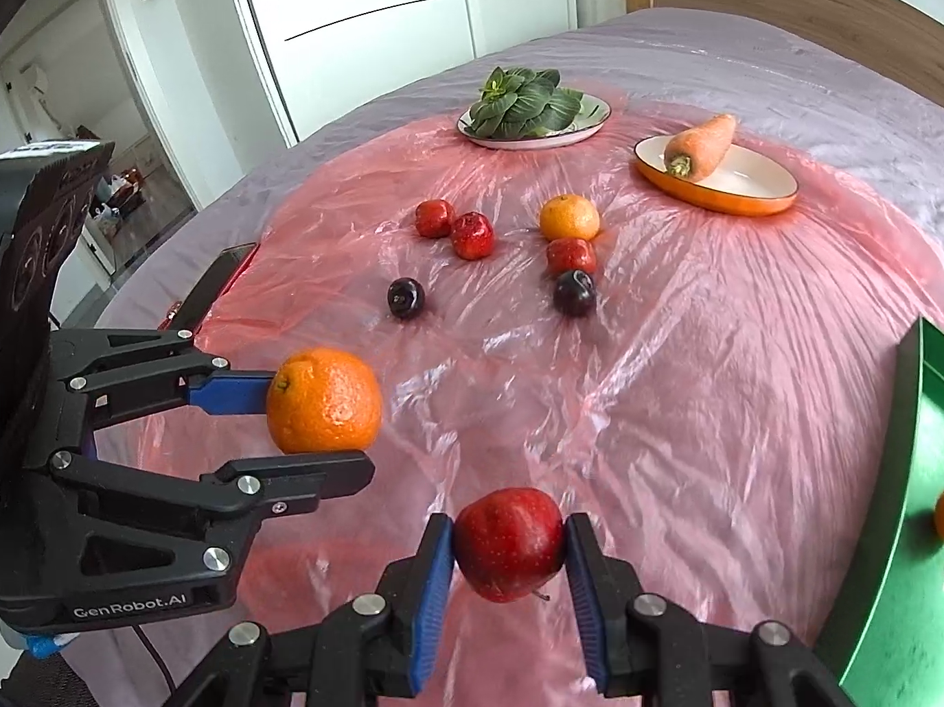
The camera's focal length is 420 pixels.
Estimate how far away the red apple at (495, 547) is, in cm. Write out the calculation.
Physical size ≈ 3.0 cm
Edge pixels: (456, 557), (564, 532)
Size in pixels = √((564 - 456)² + (557 - 532)²) = 111 px
Distance = focal length · physical size / size in pixels = 420 · 3.0 / 111 = 11.4 cm
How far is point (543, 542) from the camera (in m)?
0.108
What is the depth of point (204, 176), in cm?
105.9
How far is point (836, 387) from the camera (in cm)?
19.4
